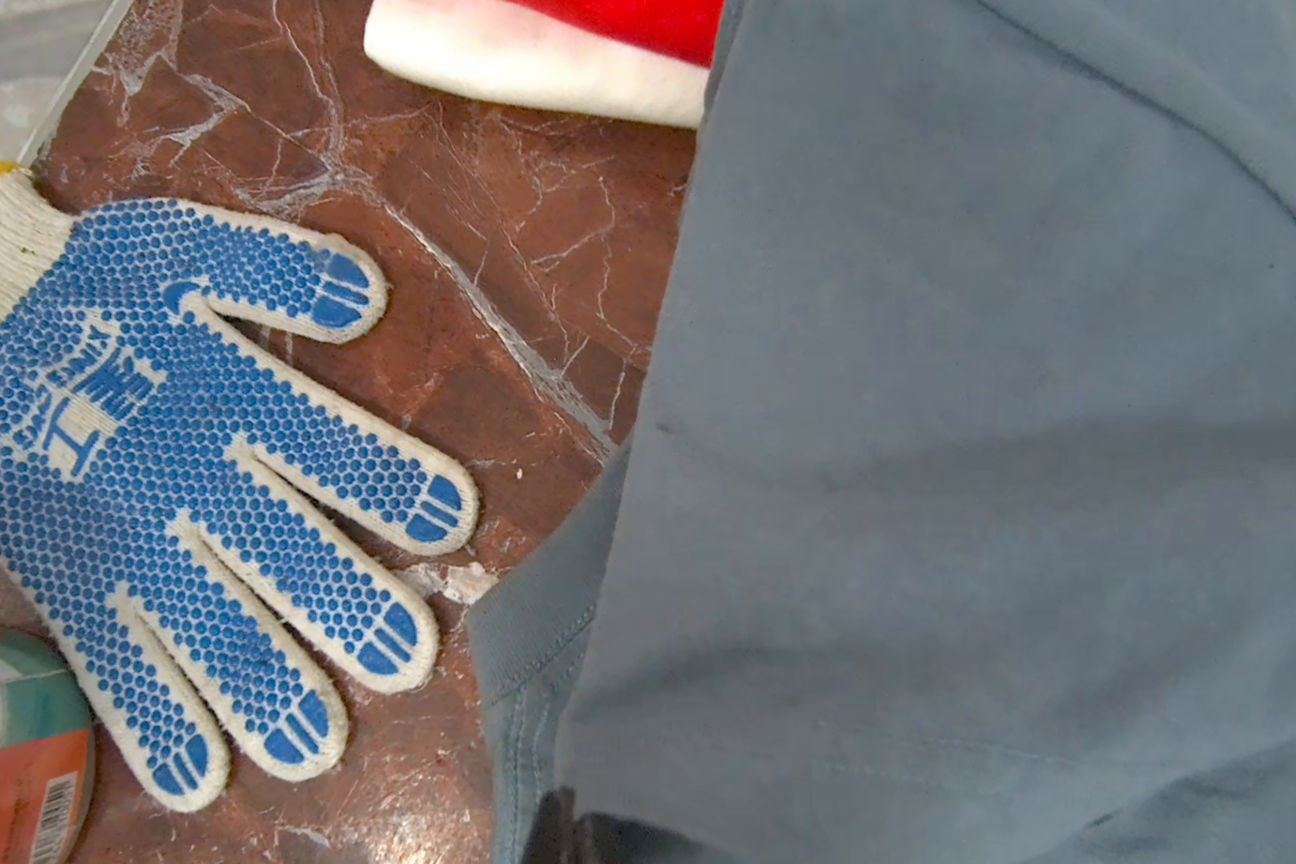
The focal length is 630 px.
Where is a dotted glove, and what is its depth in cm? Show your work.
Position in the image: (183, 489)
Opposite edges: (48, 203), (362, 684)
Apparent size = √((362 - 48)² + (684 - 203)²) = 574 px
True size ≈ 18.9 cm
Distance = focal length · true size / apparent size = 630 · 18.9 / 574 = 20.7 cm
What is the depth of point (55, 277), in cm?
21.0
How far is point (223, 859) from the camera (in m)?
0.183
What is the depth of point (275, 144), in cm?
21.9
